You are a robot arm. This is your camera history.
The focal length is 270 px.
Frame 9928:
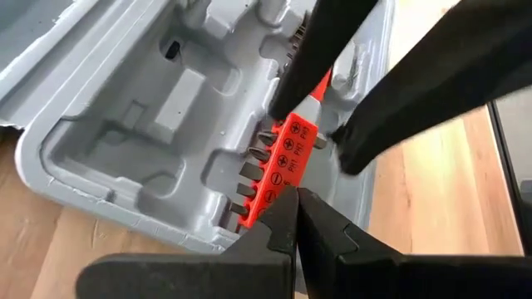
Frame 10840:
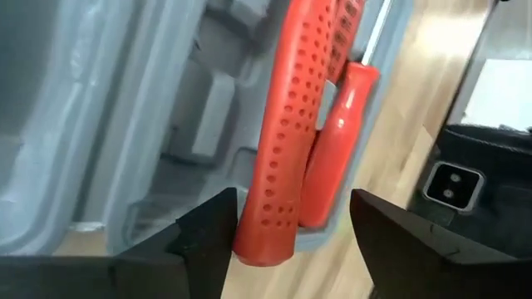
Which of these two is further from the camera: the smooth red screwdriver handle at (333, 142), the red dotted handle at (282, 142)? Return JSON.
{"estimate": "smooth red screwdriver handle"}

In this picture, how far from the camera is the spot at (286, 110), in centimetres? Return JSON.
{"estimate_cm": 8.9}

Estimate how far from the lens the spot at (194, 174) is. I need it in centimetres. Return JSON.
{"estimate_cm": 10.2}

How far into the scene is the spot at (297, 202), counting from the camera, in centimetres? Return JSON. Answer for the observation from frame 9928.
{"estimate_cm": 8.9}

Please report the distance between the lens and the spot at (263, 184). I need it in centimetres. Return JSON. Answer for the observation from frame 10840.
{"estimate_cm": 8.8}

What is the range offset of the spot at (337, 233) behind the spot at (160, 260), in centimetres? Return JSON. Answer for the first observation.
{"estimate_cm": 3.2}

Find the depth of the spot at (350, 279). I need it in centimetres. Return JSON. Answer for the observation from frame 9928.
{"estimate_cm": 5.0}

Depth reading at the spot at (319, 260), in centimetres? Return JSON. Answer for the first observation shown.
{"estimate_cm": 6.9}

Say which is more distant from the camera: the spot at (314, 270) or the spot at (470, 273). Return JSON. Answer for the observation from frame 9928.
{"estimate": "spot at (314, 270)"}

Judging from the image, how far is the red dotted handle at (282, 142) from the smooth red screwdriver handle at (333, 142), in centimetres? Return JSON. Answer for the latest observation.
{"estimate_cm": 4.8}

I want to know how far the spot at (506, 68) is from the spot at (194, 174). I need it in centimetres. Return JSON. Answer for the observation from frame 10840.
{"estimate_cm": 330.1}

